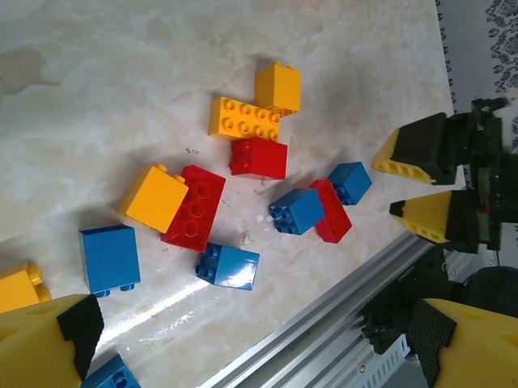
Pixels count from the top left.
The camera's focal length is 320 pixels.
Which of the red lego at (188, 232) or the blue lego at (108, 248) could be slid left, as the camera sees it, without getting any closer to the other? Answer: the blue lego
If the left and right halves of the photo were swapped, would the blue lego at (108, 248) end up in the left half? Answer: no
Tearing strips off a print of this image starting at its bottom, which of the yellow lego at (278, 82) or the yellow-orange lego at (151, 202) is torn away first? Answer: the yellow-orange lego
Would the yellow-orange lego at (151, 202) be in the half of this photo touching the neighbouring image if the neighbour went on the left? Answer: yes
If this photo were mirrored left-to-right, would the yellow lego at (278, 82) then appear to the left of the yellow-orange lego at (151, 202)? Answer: yes
